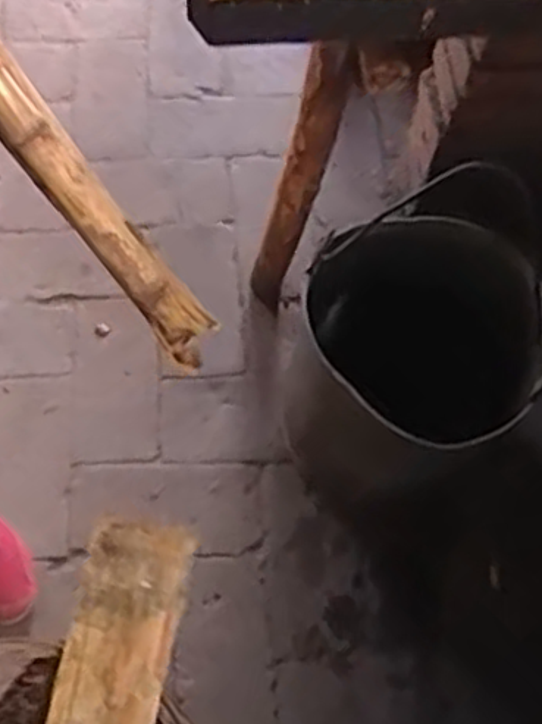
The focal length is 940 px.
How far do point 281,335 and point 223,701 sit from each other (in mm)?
474

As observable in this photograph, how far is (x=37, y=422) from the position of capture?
1.244 metres

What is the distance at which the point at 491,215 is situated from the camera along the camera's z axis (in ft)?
3.469

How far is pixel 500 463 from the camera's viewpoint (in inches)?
48.92

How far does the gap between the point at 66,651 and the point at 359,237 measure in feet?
1.729

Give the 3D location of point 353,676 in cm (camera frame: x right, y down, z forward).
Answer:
(9.6, 37.2, 116.7)

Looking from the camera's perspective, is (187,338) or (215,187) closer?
(187,338)

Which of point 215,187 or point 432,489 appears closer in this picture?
point 432,489

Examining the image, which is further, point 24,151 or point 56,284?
point 56,284

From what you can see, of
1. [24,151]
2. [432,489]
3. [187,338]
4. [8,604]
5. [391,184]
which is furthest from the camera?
[391,184]

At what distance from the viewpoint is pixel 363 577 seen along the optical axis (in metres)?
1.216

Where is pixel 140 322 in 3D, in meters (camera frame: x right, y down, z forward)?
(-0.183, -0.056, 1.305)

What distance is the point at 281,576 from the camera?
1.200 metres

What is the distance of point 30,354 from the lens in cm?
128.6

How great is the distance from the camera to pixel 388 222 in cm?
103.1

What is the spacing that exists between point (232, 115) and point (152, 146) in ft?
0.466

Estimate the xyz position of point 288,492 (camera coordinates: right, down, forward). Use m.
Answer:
(0.021, 0.166, 1.231)

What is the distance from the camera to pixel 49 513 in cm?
117.8

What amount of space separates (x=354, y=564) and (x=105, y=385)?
0.401 meters

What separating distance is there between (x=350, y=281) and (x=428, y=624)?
0.453 meters

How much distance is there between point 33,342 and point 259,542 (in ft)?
1.353

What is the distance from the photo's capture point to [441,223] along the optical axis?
1044 mm

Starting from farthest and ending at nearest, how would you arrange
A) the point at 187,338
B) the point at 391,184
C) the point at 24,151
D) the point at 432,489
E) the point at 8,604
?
the point at 391,184, the point at 432,489, the point at 8,604, the point at 187,338, the point at 24,151
